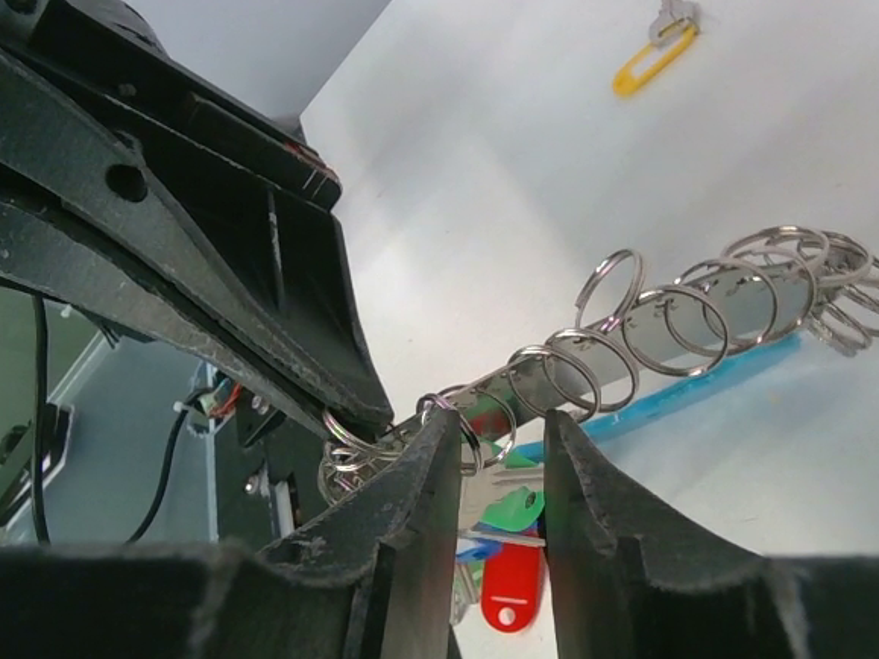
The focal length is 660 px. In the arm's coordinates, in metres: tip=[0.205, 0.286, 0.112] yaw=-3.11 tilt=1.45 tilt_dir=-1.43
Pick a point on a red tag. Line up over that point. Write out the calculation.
Red tag: pixel (515, 567)
Where the gripper would land: (718, 517)
Error right in the image ≈ -0.082 m
Error up in the image ≈ -0.007 m
Image right, in the arm's axes = (cos(yaw), sin(yaw)) = (cos(-3.11), sin(-3.11)) = (-1.000, -0.032)
Image up, in the arm's axes = (-sin(yaw), cos(yaw)) = (0.032, -1.000)
Move = error right × image right + error up × image up = -0.082 × (-1.000, -0.032) + (-0.007) × (0.032, -1.000) = (0.082, 0.010) m
Target = tip + move = (0.205, 0.286) + (0.082, 0.010) = (0.287, 0.296) m
Length of the move = √(0.082² + 0.010²) = 0.083 m
Lined up before moving (within 0.02 m)? 0.083 ≥ 0.02, so no
